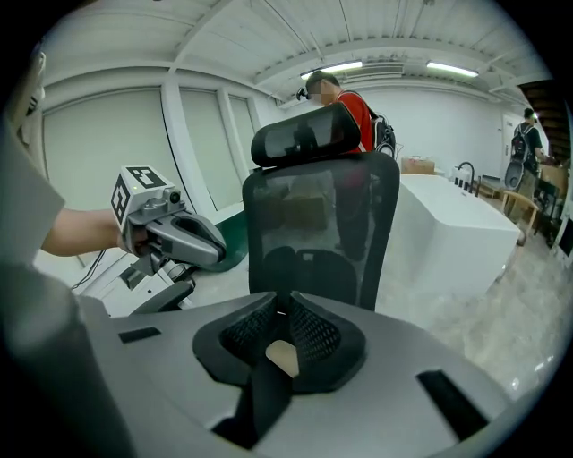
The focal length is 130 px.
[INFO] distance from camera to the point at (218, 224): 118.3cm
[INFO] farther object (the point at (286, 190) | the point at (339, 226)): The point at (286, 190)
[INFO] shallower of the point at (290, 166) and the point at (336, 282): The point at (336, 282)
